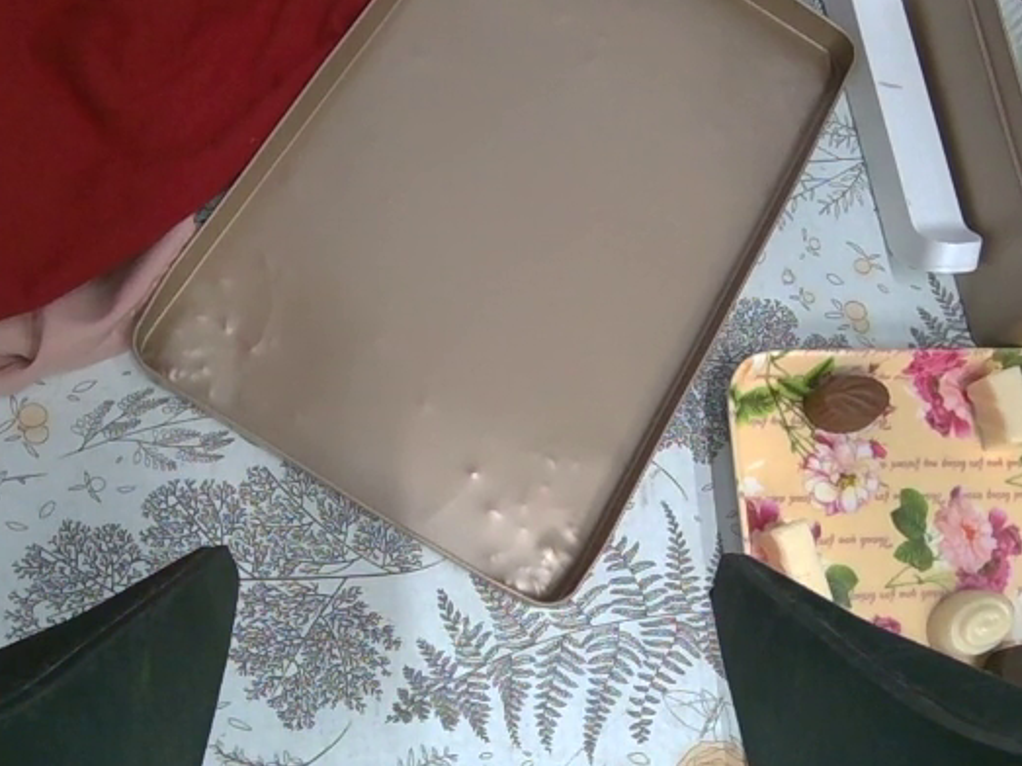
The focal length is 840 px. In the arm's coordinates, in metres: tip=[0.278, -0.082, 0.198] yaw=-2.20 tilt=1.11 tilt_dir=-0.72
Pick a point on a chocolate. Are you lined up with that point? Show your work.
Chocolate: pixel (847, 403)
Spot straight below the gripper: (398, 617)
Error right in the picture ≈ 0.193 m
Error up in the picture ≈ 0.093 m
Picture right, in the arm's axes = (cos(yaw), sin(yaw)) = (cos(-2.20), sin(-2.20)) = (-0.589, -0.808)
Picture up, in the arm's axes = (-sin(yaw), cos(yaw)) = (0.808, -0.589)
Move = error right * picture right + error up * picture up = 0.193 * (-0.589, -0.808) + 0.093 * (0.808, -0.589) = (-0.039, -0.211) m
Target = tip + move = (0.278, -0.082) + (-0.039, -0.211) = (0.239, -0.293) m
Distance to move = sqrt((-0.039)^2 + (-0.211)^2) = 0.215 m
Lined up (within 0.02 m)? 0.215 >= 0.02, so no
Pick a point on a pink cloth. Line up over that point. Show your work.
Pink cloth: pixel (51, 340)
Spot straight below the gripper: (398, 617)
Error right in the picture ≈ -0.136 m
Error up in the picture ≈ 0.102 m
Picture right, in the arm's axes = (cos(yaw), sin(yaw)) = (cos(-2.20), sin(-2.20)) = (-0.589, -0.808)
Picture up, in the arm's axes = (-sin(yaw), cos(yaw)) = (0.808, -0.589)
Move = error right * picture right + error up * picture up = -0.136 * (-0.589, -0.808) + 0.102 * (0.808, -0.589) = (0.163, 0.050) m
Target = tip + move = (0.278, -0.082) + (0.163, 0.050) = (0.441, -0.032) m
Distance to move = sqrt(0.163^2 + 0.050^2) = 0.170 m
Lined up to begin with (within 0.02 m)? 0.170 >= 0.02, so no
